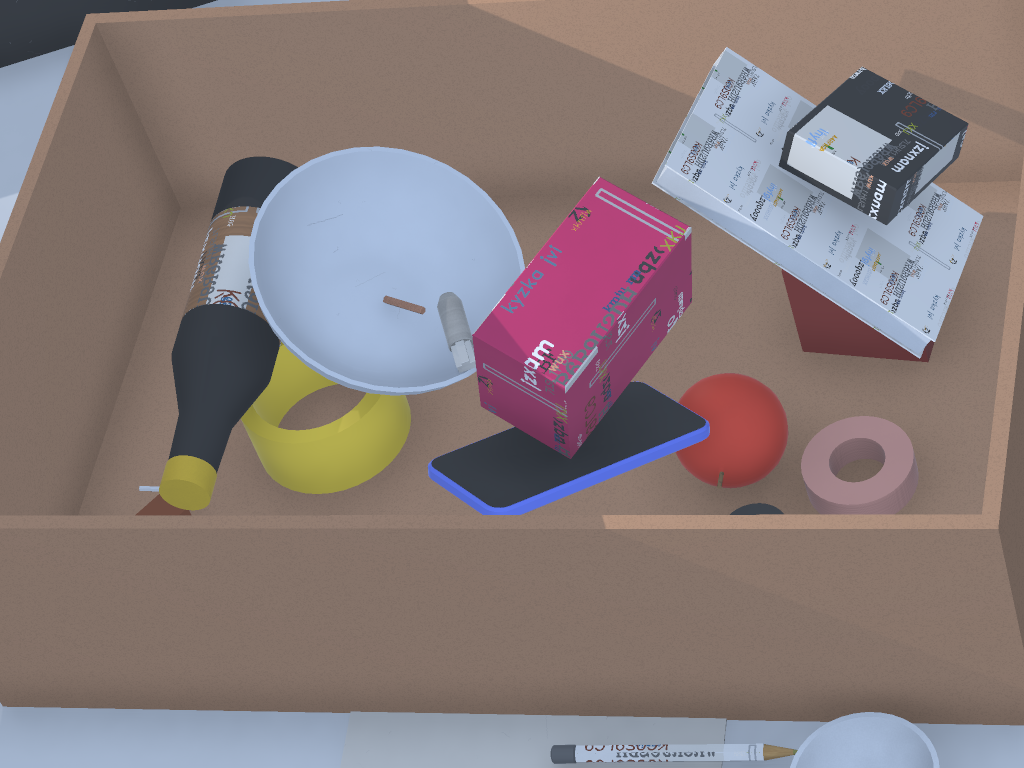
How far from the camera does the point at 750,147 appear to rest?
1794 millimetres

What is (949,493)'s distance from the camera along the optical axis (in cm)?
180.1

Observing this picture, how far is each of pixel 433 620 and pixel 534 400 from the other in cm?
12.9

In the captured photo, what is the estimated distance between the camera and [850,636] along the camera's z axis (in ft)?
5.45

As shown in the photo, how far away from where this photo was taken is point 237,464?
1.95 metres

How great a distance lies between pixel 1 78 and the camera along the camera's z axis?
2.24m

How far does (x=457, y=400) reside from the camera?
1.94 metres

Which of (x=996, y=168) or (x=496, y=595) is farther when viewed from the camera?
(x=996, y=168)

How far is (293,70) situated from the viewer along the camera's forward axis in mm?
1985

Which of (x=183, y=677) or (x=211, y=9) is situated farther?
(x=211, y=9)

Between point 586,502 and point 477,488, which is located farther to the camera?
point 586,502

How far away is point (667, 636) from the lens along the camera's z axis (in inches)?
66.55

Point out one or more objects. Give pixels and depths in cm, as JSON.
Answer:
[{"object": "pencil", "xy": [667, 753], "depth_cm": 172.4}]

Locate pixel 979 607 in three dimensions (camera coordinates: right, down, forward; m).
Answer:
(0.235, 0.112, 1.620)

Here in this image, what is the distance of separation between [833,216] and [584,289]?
0.16 meters

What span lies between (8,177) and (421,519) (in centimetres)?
62.5

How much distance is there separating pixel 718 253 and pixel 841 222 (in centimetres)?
18.2

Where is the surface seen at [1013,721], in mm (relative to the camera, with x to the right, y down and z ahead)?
(263, 177, 1692)
